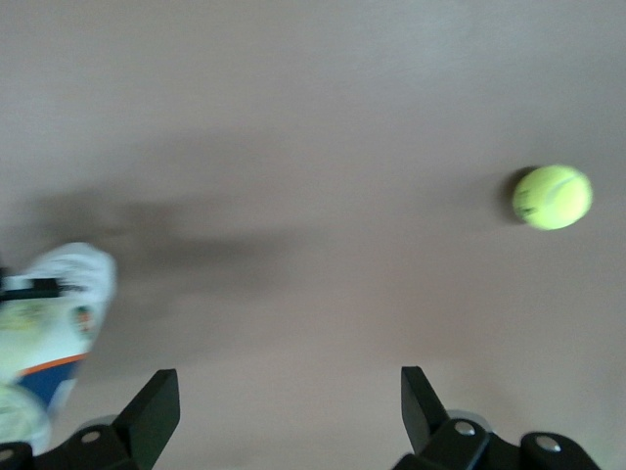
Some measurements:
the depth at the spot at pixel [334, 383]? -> I'd estimate 52.4 centimeters.
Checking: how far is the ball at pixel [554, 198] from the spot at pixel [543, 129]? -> It comes to 8.3 centimeters.
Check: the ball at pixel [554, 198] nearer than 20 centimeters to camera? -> No.
